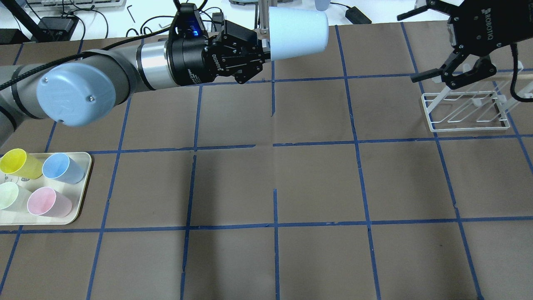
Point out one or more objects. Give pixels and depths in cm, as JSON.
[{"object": "black monitor stand", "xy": [7, 36], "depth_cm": 118.1}, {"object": "yellow plastic cup", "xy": [18, 162], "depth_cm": 85.3}, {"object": "blue cup on desk", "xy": [320, 5], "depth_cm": 118.7}, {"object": "pink plastic cup", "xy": [42, 201], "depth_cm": 80.5}, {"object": "black power adapter", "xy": [355, 16], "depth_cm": 115.5}, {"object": "blue cup top of tray", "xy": [57, 166], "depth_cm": 84.6}]
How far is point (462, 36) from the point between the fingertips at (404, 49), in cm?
7.2
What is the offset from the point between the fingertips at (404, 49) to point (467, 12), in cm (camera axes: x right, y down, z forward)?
5.6, -3.0, -5.4
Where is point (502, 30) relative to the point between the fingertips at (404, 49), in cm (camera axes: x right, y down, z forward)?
9.8, -0.5, -5.8
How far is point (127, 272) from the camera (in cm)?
75.5
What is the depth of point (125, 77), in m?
0.433
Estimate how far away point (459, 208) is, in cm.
77.6
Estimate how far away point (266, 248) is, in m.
0.762
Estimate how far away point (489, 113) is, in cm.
87.6
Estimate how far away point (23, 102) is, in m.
0.378
